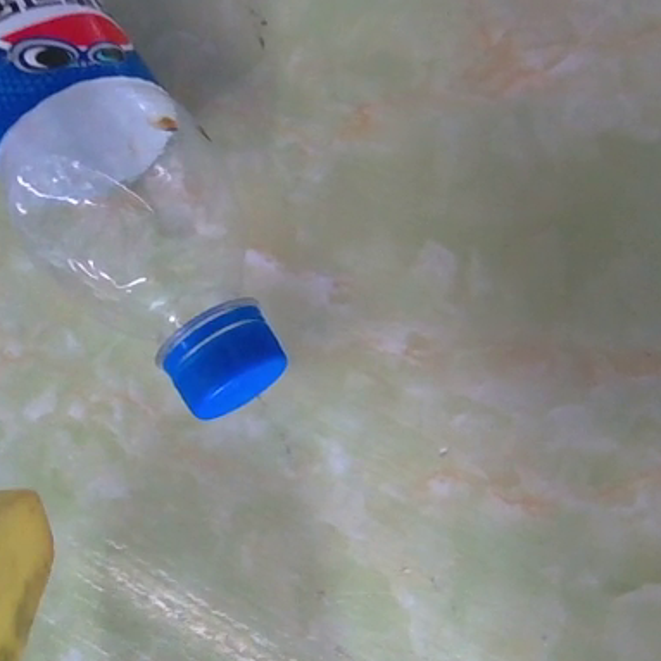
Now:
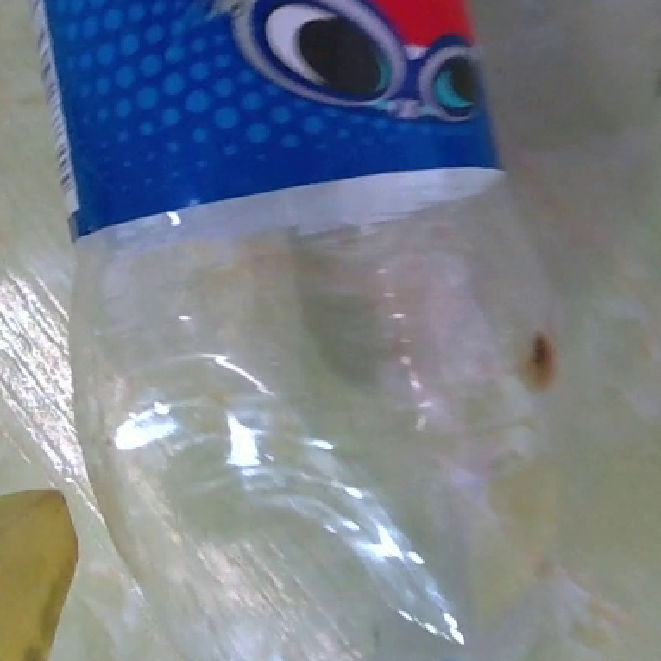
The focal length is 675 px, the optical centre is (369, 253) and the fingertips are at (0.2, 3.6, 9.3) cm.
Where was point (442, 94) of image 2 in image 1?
[100, 57]
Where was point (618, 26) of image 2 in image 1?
[233, 28]
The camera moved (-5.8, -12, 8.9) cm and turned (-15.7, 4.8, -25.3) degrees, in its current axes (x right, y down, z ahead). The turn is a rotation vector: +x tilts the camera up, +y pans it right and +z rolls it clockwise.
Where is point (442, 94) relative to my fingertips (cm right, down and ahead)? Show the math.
Same point in image 1: (100, 57)
Lens distortion: small
Without the rotation = (100, 57) rotated by (15.7, -4.8, 25.3) degrees = (163, -310)
Shift in y = -310 - 94 = -404 px
Pixels from centre = -310 - 253 = -563 px
Depth = (focal length * move down - pixels from centre * move ahead) / shift = (675 * (-12) - (-563) * 8.9) / (-404) = (-8100 - (-5010.7)) / (-404) = -3089.3 / (-404) = 7.6 cm
Right of the camera = (x - centre x) * depth / focal length = (442 - 369) * 7.6 / 675 = 0.8 cm
Down from the camera = (y - centre y) * depth / focal length = (94 - 253) * 7.6 / 675 = -1.8 cm
From the fingertips = (right, down, depth) - fingertips = (0.8, -1.8, 7.6) - (0.2, 3.6, 9.3) = (0.6, -5.4, -1.7) cm
Between the fingers? no
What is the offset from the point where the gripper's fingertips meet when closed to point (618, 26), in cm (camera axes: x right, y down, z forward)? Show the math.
Same point in image 1: (233, 28)
Lens distortion: small
Without the rotation = (233, 28) rotated by (15.7, -4.8, 25.3) degrees = (323, -264)
Shift in x = 323 - 618 = -295 px
Pixels from centre = 323 - 369 = -46 px
Depth = (focal length * move right - pixels from centre * move ahead) / shift = (675 * (-5.8) - (-46) * 8.9) / (-295) = (-3915 - (-409.4)) / (-295) = -3505.6 / (-295) = 11.9 cm
Right of the camera = (x - centre x) * depth / focal length = (618 - 369) * 11.9 / 675 = 4.4 cm
Down from the camera = (y - centre y) * depth / focal length = (26 - 253) * 11.9 / 675 = -4.0 cm
From the fingertips = (right, down, depth) - fingertips = (4.4, -4.0, 11.9) - (0.2, 3.6, 9.3) = (4.2, -7.6, 2.6) cm
Between the fingers? no
